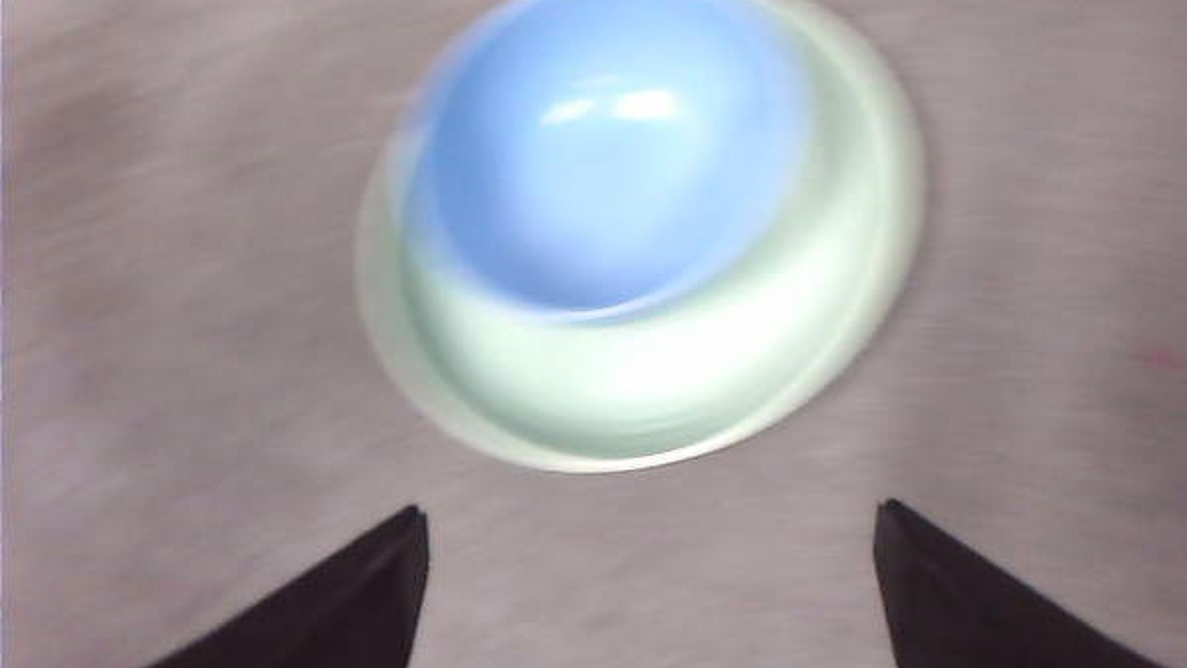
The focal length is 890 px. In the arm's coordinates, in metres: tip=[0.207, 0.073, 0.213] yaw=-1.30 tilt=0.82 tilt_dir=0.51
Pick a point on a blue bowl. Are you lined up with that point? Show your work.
Blue bowl: at (603, 139)
Where the gripper would land, going straight down: (795, 642)
Offset right in the image: about -0.065 m
Offset up in the image: about 0.196 m
Image right, in the arm's axes = (cos(yaw), sin(yaw)) = (cos(-1.30), sin(-1.30)) = (0.267, -0.964)
Image up, in the arm's axes = (-sin(yaw), cos(yaw)) = (0.964, 0.267)
Move = offset right * image right + offset up * image up = -0.065 * (0.267, -0.964) + 0.196 * (0.964, 0.267) = (0.172, 0.115) m
Goal = tip + move = (0.207, 0.073) + (0.172, 0.115) = (0.379, 0.188) m
Length of the move = sqrt(0.172^2 + 0.115^2) = 0.207 m
Lined up (within 0.02 m)? 0.207 >= 0.02, so no
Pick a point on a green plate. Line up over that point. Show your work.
Green plate: at (656, 371)
Where the gripper would land, going straight down: (795, 642)
Offset right in the image: about -0.044 m
Offset up in the image: about 0.093 m
Image right, in the arm's axes = (cos(yaw), sin(yaw)) = (cos(-1.30), sin(-1.30)) = (0.267, -0.964)
Image up, in the arm's axes = (-sin(yaw), cos(yaw)) = (0.964, 0.267)
Move = offset right * image right + offset up * image up = -0.044 * (0.267, -0.964) + 0.093 * (0.964, 0.267) = (0.078, 0.067) m
Goal = tip + move = (0.207, 0.073) + (0.078, 0.067) = (0.285, 0.140) m
Length of the move = sqrt(0.078^2 + 0.067^2) = 0.103 m
Lined up before moving (within 0.02 m)? 0.103 >= 0.02, so no
